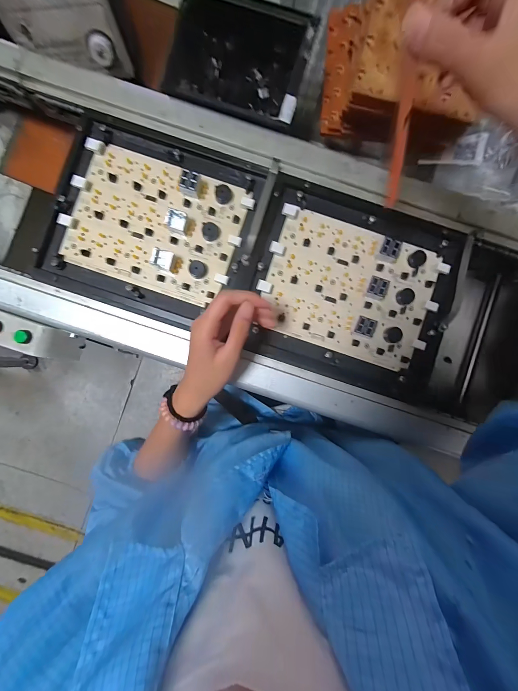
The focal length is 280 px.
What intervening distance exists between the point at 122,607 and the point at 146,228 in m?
0.38

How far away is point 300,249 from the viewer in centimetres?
37.6

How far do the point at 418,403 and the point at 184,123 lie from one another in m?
0.48

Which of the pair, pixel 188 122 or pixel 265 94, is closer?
pixel 188 122

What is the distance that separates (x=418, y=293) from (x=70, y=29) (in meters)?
0.59

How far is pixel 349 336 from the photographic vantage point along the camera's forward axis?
1.230 ft

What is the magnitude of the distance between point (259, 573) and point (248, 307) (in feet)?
0.72

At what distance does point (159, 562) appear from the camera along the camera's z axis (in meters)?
0.21

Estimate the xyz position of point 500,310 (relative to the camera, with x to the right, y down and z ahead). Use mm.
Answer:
(389, -56, 453)

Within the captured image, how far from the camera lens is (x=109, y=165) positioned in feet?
1.23

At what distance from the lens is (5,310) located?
0.36m

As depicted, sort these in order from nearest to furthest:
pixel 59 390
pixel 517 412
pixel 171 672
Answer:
pixel 171 672
pixel 517 412
pixel 59 390

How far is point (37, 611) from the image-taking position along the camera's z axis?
0.739 ft

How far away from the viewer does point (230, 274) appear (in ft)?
1.24

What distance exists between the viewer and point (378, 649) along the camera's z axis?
0.465ft

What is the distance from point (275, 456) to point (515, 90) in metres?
0.32

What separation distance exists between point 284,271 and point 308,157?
15.1 cm

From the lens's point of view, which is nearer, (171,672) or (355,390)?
(171,672)

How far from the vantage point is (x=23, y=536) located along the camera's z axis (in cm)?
111.0

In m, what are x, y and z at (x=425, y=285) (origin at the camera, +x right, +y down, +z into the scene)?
(0.224, -0.080, 0.378)

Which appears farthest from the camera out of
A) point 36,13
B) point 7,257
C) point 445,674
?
point 7,257

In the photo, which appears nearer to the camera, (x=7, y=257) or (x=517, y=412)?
(x=517, y=412)

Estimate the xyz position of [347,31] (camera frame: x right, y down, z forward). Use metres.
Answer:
(0.133, -0.471, 0.421)
